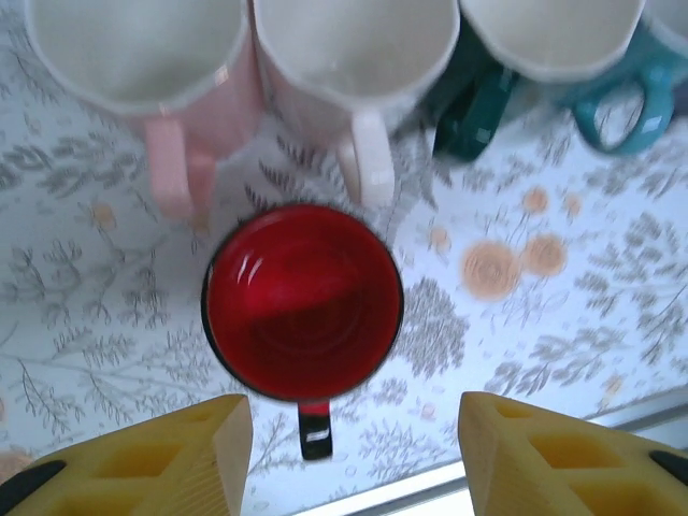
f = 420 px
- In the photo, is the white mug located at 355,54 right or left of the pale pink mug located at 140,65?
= right
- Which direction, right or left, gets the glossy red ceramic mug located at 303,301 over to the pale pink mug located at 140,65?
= left
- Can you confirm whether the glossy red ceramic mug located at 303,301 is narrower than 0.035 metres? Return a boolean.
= false
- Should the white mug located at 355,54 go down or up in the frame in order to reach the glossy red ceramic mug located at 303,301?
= down
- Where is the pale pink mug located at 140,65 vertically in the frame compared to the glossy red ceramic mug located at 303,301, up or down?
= up
